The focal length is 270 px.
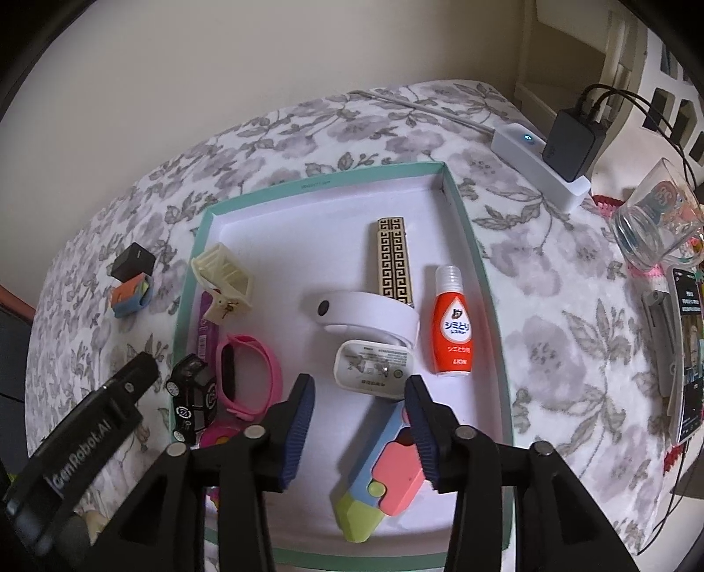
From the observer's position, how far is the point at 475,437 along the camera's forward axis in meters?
0.072

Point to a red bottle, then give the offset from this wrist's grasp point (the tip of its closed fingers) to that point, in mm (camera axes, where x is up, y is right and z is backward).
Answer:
(453, 330), offset (24, 57, -28)

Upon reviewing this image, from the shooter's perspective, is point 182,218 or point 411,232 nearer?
point 411,232

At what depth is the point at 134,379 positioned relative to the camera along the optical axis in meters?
0.103

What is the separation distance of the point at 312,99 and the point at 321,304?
38.1 centimetres

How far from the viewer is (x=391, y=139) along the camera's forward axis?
0.864 feet

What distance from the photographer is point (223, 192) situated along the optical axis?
10.92 inches

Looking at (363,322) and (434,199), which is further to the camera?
(434,199)

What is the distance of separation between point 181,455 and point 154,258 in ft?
0.993

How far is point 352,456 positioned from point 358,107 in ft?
1.335

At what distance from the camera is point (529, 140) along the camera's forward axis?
20.1 cm

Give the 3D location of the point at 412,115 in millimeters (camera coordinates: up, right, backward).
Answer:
(251, 71, -279)

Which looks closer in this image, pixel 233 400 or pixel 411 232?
pixel 233 400

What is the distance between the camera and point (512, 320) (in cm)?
17.5

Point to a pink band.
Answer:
(250, 378)

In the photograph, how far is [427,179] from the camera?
0.713 feet

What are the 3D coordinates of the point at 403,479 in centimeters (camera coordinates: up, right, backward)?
(-9.6, 2.6, -13.1)

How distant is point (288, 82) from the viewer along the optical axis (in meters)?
0.307

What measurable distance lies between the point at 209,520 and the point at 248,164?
0.387 meters
